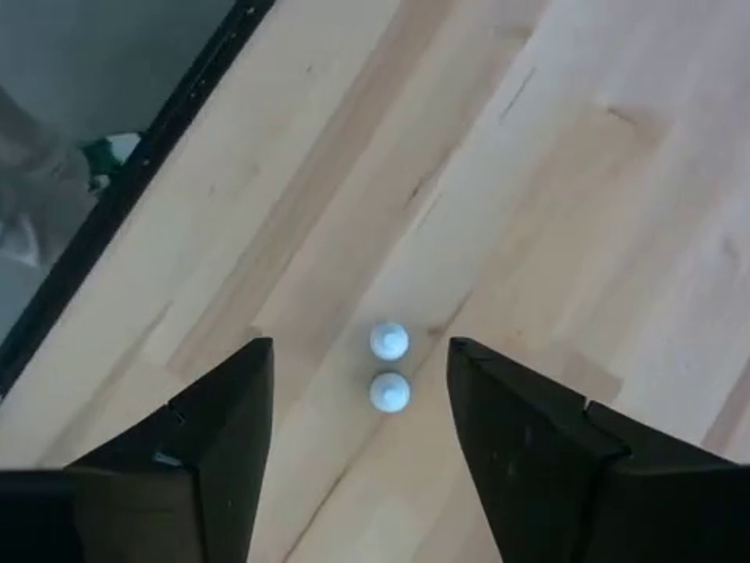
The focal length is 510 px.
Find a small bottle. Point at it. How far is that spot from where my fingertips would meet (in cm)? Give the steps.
Where the fingertips would meet: at (371, 367), depth ≈ 10.9 cm
Small bottle: at (389, 388), depth ≈ 22.8 cm
Ahead = object depth - fingertip depth = 22.8 - 10.9 = 11.9 cm
Right of the fingertips ≈ 2.0 cm
Down from the fingertips ≈ 3.0 cm
Total distance = √(ahead² + right² + down²) = √(11.9² + 2.0² + 3.0²) = 12.4 cm
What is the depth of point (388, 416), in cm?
26.1
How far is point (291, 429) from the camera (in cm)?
26.6
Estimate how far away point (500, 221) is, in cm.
26.9
